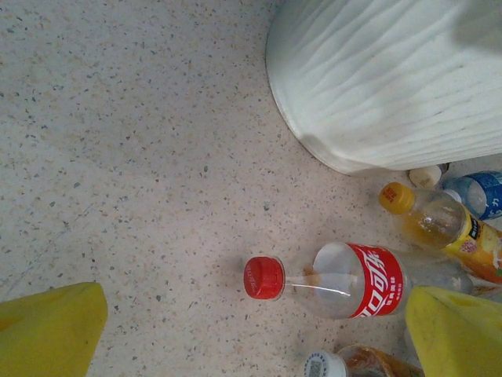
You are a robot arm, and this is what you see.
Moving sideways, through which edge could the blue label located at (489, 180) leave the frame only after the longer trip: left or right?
Left.

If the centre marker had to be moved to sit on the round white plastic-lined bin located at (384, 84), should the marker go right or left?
Right.

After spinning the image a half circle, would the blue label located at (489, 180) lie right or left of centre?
Left.

